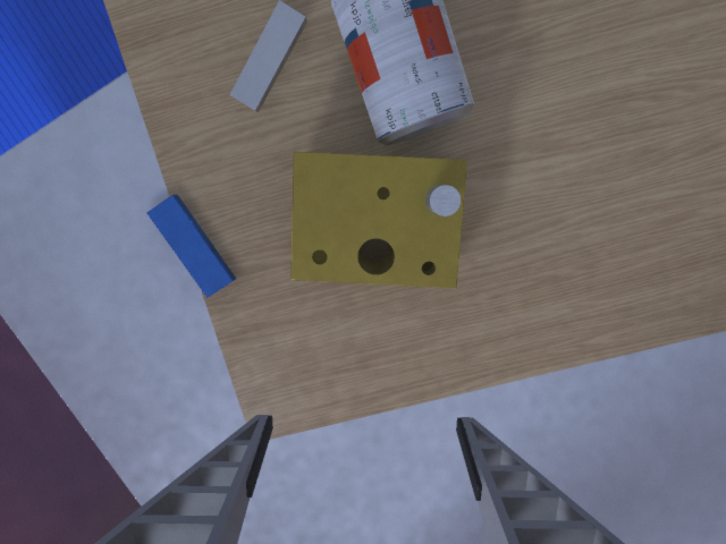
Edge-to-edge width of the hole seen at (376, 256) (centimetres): 3 centimetres
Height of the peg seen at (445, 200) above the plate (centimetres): 3 centimetres
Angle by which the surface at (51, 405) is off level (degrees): 90°
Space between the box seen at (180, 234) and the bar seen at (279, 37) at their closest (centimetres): 9 centimetres
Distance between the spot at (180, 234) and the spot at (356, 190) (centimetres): 16 centimetres
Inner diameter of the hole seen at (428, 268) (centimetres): 1 centimetre
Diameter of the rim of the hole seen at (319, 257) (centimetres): 1 centimetre
